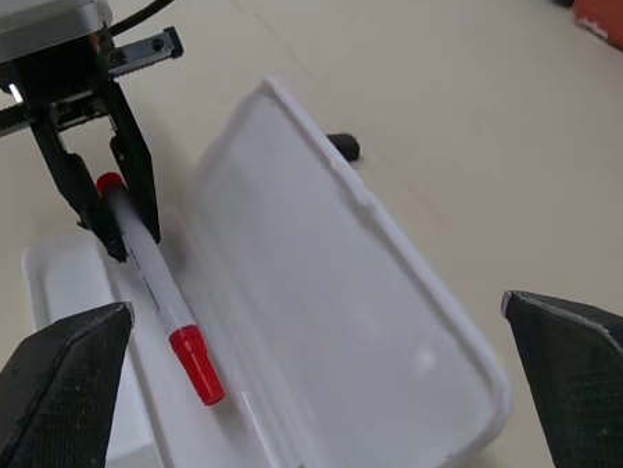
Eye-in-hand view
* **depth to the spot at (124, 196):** 26 centimetres.
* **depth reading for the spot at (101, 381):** 8 centimetres.
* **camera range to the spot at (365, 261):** 20 centimetres.
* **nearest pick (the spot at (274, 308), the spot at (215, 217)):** The spot at (274, 308).
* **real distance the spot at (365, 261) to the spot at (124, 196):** 12 centimetres.
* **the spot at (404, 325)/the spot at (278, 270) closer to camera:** The spot at (404, 325).
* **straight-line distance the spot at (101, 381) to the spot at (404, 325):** 12 centimetres.
